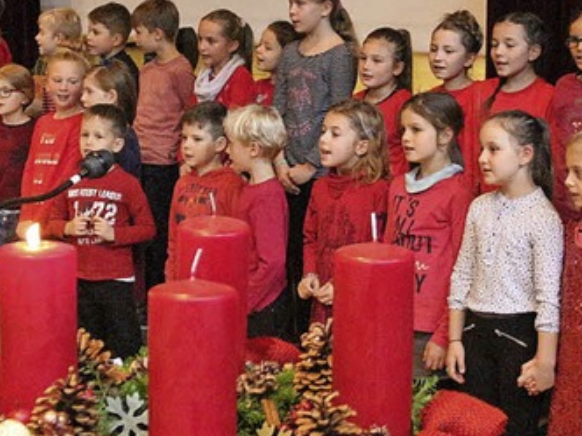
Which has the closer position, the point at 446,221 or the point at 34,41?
the point at 446,221

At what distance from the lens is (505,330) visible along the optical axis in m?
3.04

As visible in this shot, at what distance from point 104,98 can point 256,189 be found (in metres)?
0.93

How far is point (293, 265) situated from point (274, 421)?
3.26 meters

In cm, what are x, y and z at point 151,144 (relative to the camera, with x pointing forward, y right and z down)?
(485, -48, -25)

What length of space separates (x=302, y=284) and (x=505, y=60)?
909 millimetres

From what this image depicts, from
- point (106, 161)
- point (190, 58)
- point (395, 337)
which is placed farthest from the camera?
point (190, 58)

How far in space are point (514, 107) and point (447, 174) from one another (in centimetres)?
63

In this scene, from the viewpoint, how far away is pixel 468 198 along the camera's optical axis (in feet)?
10.5

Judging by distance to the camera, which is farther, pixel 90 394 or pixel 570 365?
pixel 570 365

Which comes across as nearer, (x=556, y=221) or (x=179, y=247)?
(x=179, y=247)

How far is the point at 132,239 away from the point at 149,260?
1220mm

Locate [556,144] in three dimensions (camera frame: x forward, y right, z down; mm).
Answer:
(3693, 693, -192)

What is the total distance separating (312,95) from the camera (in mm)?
4174

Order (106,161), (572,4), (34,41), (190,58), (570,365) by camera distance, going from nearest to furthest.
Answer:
(106,161) < (570,365) < (572,4) < (190,58) < (34,41)

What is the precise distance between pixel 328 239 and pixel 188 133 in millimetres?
577

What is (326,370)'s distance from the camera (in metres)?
1.35

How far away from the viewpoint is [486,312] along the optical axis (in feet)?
9.97

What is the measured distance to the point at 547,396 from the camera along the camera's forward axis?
3.44 metres

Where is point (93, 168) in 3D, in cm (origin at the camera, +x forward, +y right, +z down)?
(161, -22, -6)

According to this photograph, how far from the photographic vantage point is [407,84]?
418 cm

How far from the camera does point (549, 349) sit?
2968 millimetres

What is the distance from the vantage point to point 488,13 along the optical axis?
16.1 feet
